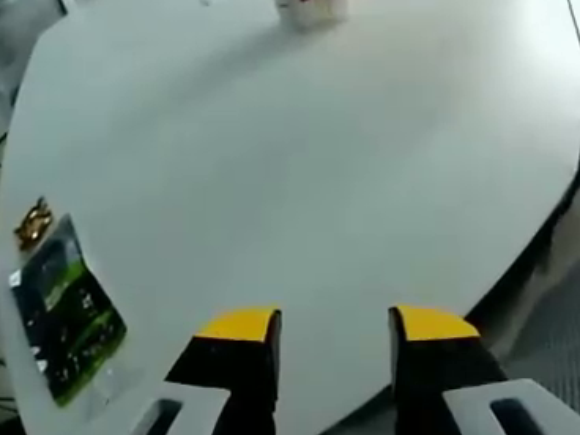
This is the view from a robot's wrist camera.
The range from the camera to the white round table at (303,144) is 10.9 inches.
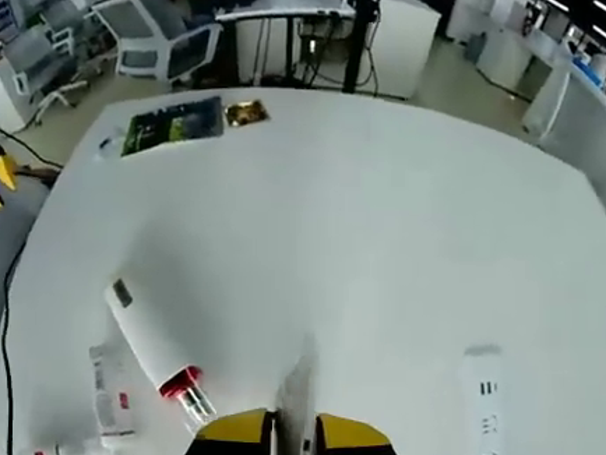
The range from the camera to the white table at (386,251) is 12.2 inches.
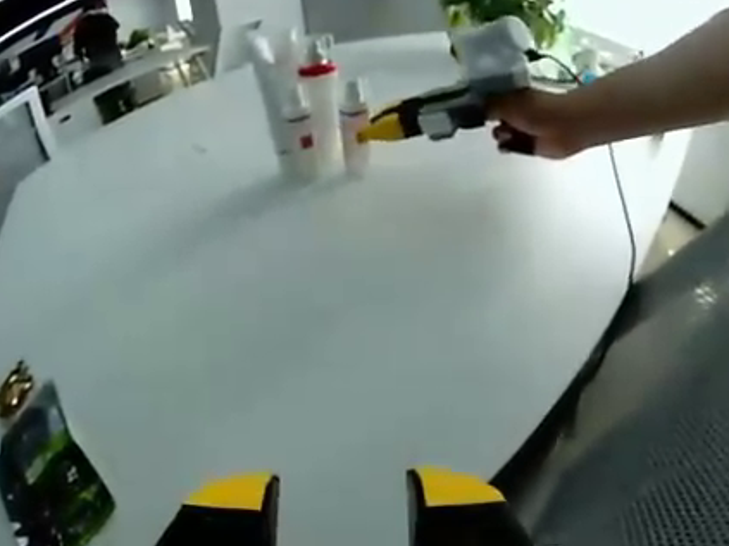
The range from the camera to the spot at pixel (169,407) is 8.6 inches.
